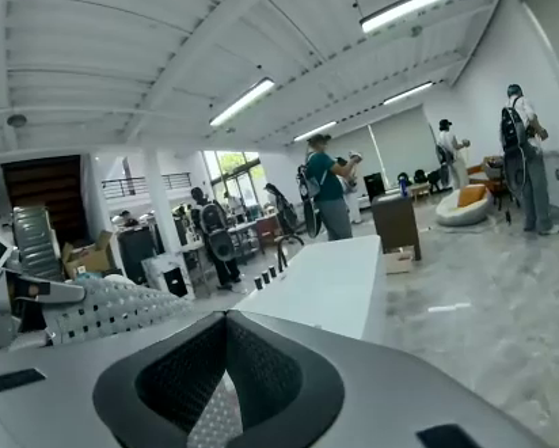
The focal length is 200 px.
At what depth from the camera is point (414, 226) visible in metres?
2.252

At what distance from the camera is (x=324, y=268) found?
158.2 cm

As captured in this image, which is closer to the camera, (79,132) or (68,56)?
(68,56)

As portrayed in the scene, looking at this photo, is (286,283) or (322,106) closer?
(286,283)

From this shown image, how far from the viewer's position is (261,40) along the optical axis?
1.814 m

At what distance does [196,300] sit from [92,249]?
1.691m

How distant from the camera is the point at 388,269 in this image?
2.321 m

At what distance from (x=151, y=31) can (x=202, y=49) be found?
0.518m

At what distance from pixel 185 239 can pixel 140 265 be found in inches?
34.65

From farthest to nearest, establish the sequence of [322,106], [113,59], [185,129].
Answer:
[322,106], [185,129], [113,59]

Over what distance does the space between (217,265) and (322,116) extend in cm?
411.9

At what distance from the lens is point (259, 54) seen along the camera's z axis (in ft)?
6.810

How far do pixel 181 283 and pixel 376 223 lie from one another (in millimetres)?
2747

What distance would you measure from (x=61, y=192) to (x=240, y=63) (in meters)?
3.589

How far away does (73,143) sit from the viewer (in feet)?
5.854

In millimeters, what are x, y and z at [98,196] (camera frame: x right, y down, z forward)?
(-2715, -389, 2321)

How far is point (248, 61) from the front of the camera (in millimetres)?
2132

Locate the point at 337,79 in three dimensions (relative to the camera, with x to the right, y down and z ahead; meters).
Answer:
(1.166, -2.589, 3.284)

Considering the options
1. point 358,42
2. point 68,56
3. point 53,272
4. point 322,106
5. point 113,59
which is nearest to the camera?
point 68,56

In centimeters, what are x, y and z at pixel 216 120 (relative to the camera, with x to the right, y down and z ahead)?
(-90.3, -157.0, 274.0)

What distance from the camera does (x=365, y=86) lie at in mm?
3865

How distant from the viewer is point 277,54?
2.182 metres

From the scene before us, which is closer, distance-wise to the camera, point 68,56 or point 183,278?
point 68,56
